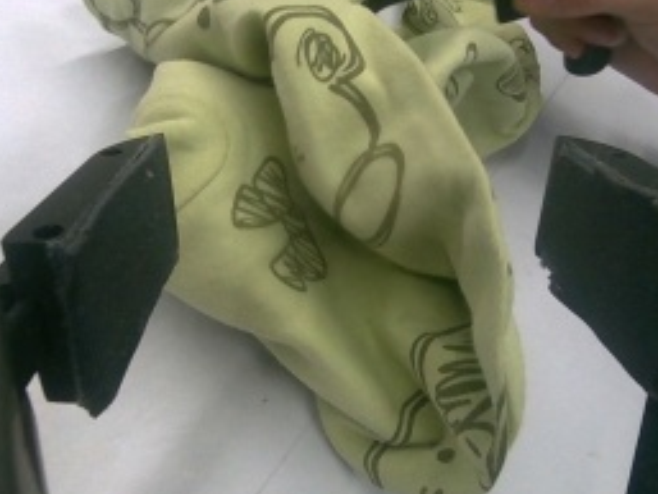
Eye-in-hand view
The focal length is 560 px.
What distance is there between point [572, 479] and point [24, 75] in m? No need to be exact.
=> About 0.27 m
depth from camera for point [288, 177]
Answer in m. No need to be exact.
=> About 0.17 m
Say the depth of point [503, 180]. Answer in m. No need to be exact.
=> About 0.30 m
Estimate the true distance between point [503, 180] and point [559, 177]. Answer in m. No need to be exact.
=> About 0.20 m
